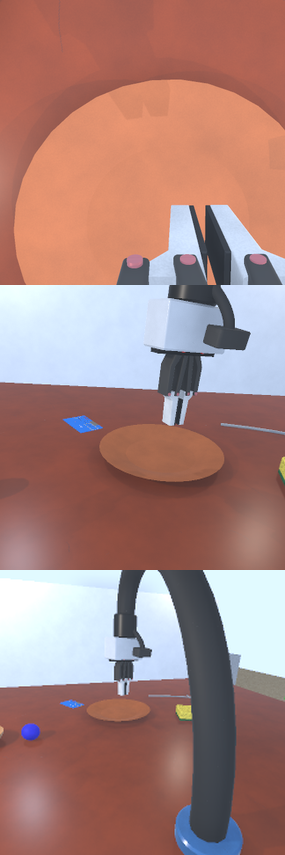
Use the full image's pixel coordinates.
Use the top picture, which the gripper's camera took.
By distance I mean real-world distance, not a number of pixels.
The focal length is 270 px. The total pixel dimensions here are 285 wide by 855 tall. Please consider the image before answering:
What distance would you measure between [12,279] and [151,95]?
7.01 inches

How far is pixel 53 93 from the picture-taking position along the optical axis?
0.649ft

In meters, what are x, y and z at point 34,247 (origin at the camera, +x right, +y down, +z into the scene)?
(-0.076, 0.074, 0.196)

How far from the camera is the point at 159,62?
19.3cm

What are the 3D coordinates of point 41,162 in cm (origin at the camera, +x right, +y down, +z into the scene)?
(-6.7, 1.4, 18.7)

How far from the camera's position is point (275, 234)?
7.73 inches

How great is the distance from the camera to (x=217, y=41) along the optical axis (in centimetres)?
19.0

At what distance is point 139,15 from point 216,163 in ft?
0.393

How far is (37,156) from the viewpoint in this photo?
18.5 centimetres

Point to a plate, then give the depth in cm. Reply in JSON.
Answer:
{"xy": [152, 167], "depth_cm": 19.9}

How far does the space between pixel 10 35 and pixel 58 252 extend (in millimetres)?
157

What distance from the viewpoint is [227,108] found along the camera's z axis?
18.0cm

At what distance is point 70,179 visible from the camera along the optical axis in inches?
7.65

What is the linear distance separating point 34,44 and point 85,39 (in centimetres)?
3.6

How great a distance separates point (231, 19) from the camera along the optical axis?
18.8 centimetres
